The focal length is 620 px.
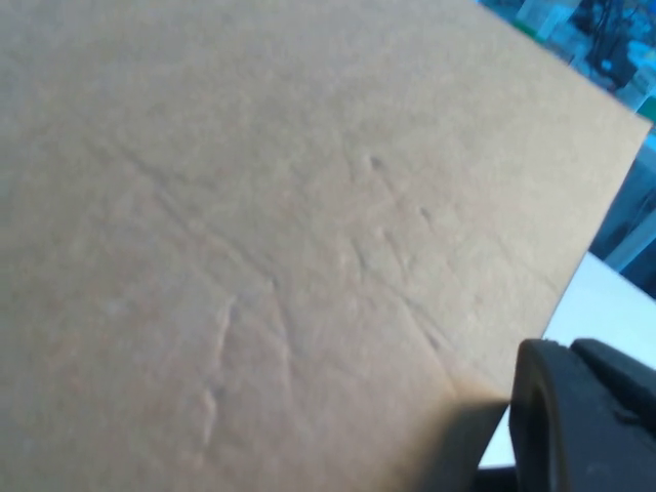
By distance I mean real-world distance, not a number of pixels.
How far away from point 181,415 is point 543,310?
0.273 ft

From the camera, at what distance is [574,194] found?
6.93 inches

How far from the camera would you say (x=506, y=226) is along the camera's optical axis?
152 millimetres

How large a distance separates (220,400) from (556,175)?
0.126 metres

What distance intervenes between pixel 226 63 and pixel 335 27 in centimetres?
5.0

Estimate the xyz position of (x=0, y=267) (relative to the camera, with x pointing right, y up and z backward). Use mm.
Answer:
(-49, -2, -93)

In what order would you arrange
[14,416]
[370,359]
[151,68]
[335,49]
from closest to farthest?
1. [14,416]
2. [370,359]
3. [151,68]
4. [335,49]

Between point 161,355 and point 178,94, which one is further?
point 178,94

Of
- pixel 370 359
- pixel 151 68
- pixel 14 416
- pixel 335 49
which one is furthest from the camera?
pixel 335 49

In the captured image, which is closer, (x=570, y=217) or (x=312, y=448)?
(x=312, y=448)

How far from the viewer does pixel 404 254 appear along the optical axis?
130mm

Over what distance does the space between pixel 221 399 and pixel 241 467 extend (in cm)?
1.1

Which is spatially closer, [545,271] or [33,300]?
[33,300]

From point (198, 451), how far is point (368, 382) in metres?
0.031

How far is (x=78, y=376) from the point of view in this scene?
0.087m

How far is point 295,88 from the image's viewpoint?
0.511 ft

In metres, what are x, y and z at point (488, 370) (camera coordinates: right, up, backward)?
(0.030, -0.022, -0.117)

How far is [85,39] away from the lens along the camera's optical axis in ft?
0.446

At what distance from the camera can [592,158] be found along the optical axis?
0.197m

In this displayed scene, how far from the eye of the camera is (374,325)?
114 mm

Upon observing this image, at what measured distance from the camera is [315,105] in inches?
6.08

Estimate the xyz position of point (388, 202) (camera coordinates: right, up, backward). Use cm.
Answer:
(1.3, 1.1, -14.0)

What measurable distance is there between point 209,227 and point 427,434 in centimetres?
5.2
